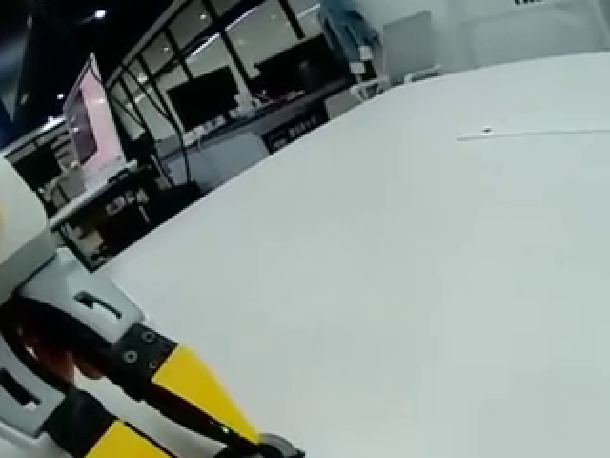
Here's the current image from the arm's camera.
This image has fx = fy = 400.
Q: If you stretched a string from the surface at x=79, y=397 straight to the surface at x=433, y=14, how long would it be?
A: 2539 millimetres
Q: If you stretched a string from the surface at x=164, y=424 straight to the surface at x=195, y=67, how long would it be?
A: 5044 millimetres
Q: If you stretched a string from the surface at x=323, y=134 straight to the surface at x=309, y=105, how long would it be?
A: 1633 millimetres
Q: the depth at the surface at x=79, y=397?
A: 120 millimetres
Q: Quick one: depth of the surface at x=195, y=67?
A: 4596 millimetres
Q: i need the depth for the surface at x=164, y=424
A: 191 millimetres
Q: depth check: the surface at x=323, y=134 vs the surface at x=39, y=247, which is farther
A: the surface at x=323, y=134
